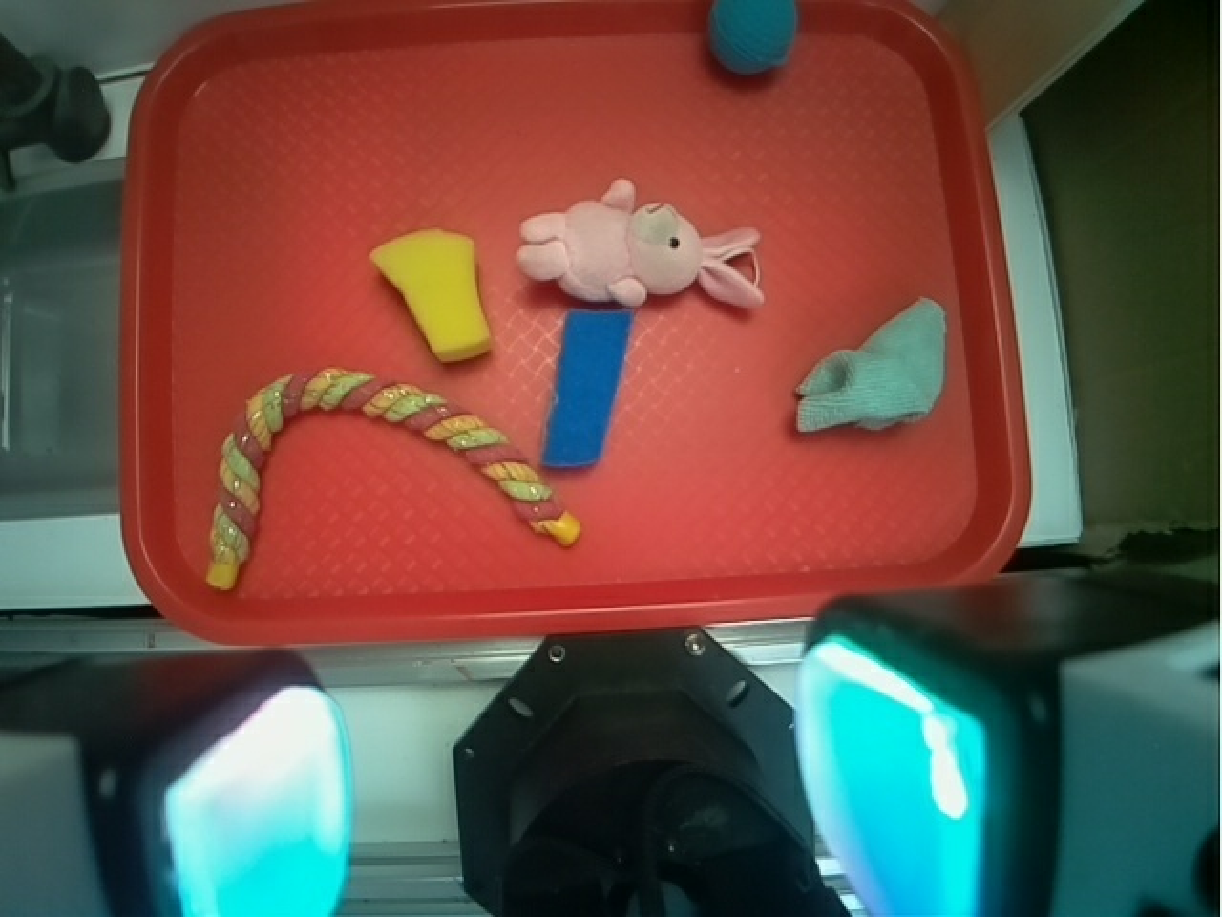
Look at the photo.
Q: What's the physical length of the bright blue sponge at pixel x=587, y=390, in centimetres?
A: around 7.3 cm
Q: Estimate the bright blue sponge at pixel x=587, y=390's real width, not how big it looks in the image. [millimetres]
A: around 29 mm
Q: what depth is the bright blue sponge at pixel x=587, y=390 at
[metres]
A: around 0.287 m
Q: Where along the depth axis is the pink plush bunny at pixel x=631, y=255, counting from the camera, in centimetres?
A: around 27.7 cm
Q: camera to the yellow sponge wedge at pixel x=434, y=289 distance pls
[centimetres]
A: around 27.8 cm
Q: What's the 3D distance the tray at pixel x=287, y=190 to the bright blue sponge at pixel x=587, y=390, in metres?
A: around 0.176 m
